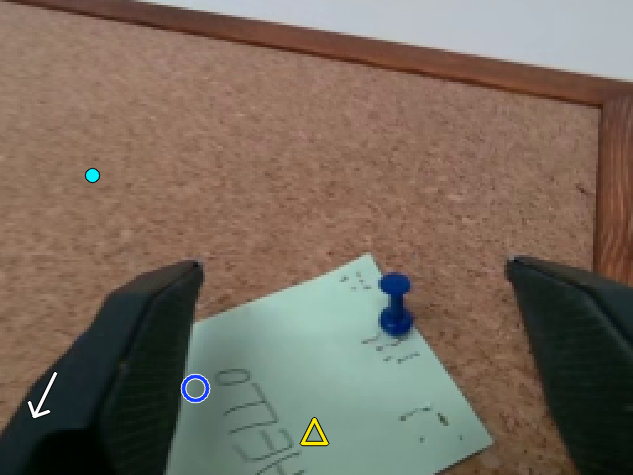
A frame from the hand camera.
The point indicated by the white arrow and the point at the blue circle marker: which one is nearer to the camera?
the point indicated by the white arrow

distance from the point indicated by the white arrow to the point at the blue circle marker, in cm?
4.7 centimeters

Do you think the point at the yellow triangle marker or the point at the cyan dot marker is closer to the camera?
the point at the yellow triangle marker

